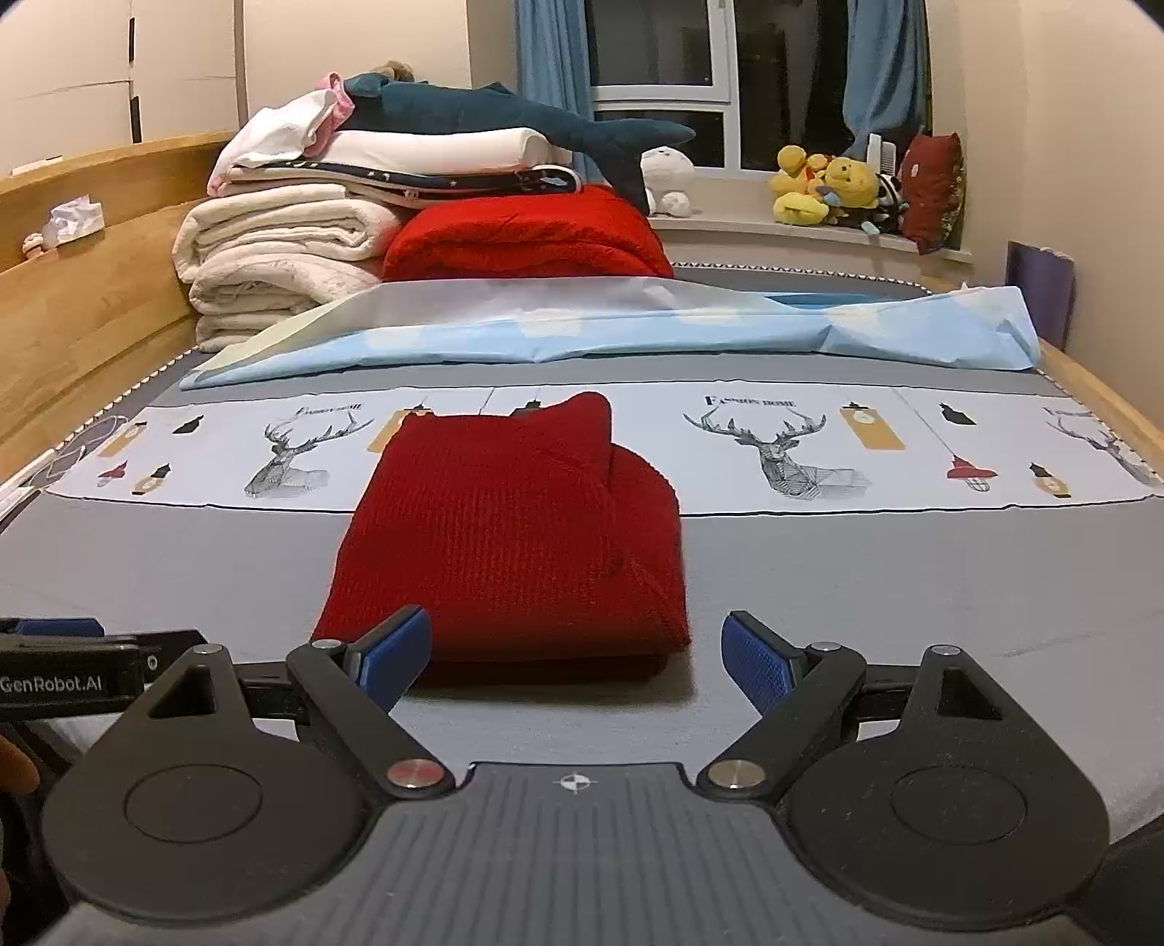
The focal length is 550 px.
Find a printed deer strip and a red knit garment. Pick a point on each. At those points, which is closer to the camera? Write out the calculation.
Printed deer strip: pixel (764, 437), depth ≈ 62.8 cm
Red knit garment: pixel (510, 539), depth ≈ 36.7 cm
Compare the depths: 36.7 < 62.8
Closer: red knit garment
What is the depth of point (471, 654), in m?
0.329
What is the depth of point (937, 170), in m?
1.122
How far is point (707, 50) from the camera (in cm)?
168.7
